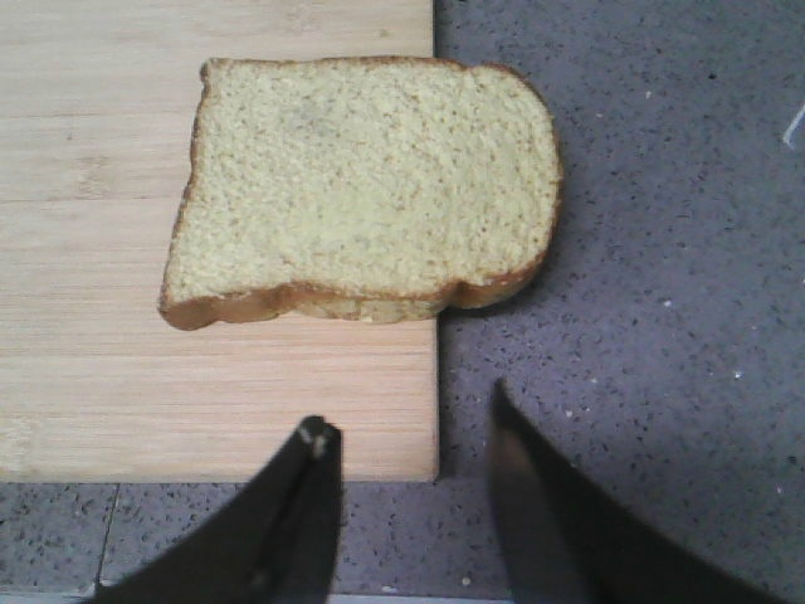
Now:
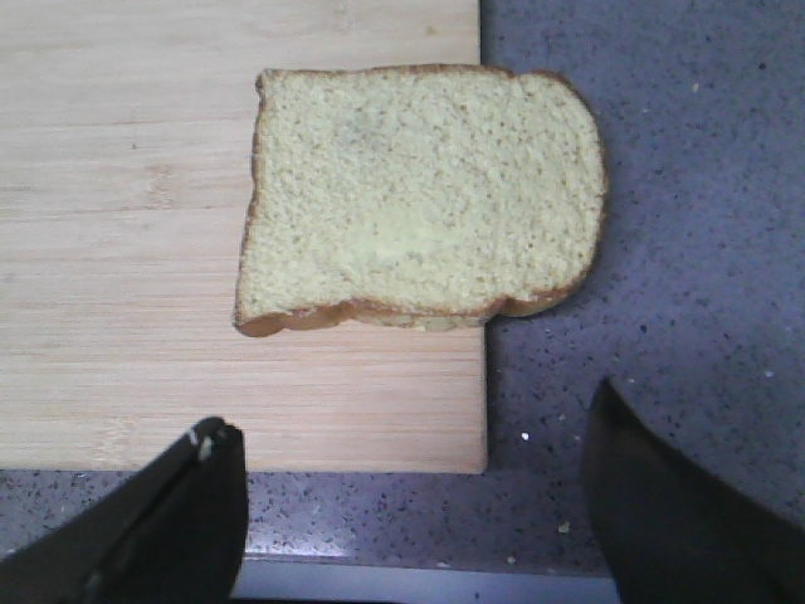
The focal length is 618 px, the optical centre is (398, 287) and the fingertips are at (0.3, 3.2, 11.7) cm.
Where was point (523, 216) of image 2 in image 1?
[475, 201]
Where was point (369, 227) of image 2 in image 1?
[313, 210]
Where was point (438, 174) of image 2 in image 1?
[387, 159]
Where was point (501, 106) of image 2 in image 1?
[453, 96]
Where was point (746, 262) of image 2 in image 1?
[707, 261]
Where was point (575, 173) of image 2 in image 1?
[529, 160]
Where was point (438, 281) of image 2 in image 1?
[385, 264]
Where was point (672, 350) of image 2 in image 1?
[635, 349]
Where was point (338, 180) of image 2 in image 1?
[282, 164]
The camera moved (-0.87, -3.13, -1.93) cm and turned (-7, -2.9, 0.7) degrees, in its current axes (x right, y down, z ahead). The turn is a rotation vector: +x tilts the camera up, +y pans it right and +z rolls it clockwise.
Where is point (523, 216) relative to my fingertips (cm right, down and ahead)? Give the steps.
Match in image 1: (475, 201)
Lens distortion: small
Corrected for the turn = (475, 201) rotated by (7, 2.9, -0.7) degrees = (508, 120)
Shift in y = 120 - 216 = -96 px
Pixels from centre = 120 - 287 = -167 px
Depth = (focal length * move down - pixels from centre * move ahead) / shift = (618 * (-3.13) - (-167) * (-1.93)) / (-96) = (-1934.34 - 322.31) / (-96) = -2256.65 / (-96) = 23.5 cm
Right of the camera = (x - centre x) * depth / focal length = (523 - 398) * 23.5 / 618 = 4.8 cm
Down from the camera = (y - centre y) * depth / focal length = (216 - 287) * 23.5 / 618 = -2.7 cm
From the fingertips = (right, down, depth) - fingertips = (4.8, -2.7, 23.5) - (0.3, 3.2, 11.7) = (4.5, -5.9, 11.8) cm
Is that point where the fingertips would close? no
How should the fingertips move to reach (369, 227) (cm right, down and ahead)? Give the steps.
Match in image 1: (313, 210)
Lens distortion: small
Corrected for the turn = (313, 210) rotated by (7, 2.9, -0.7) degrees = (342, 133)
Shift in y = 133 - 227 = -94 px
Pixels from centre = 133 - 287 = -154 px
Depth = (focal length * move down - pixels from centre * move ahead) / shift = (618 * (-3.13) - (-154) * (-1.93)) / (-94) = (-1934.34 - 297.22) / (-94) = -2231.56 / (-94) = 23.7 cm
Right of the camera = (x - centre x) * depth / focal length = (369 - 398) * 23.7 / 618 = -1.1 cm
Down from the camera = (y - centre y) * depth / focal length = (227 - 287) * 23.7 / 618 = -2.3 cm
From the fingertips = (right, down, depth) - fingertips = (-1.1, -2.3, 23.7) - (0.3, 3.2, 11.7) = (-1.4, -5.5, 12.0) cm
Is that point where the fingertips would close? no
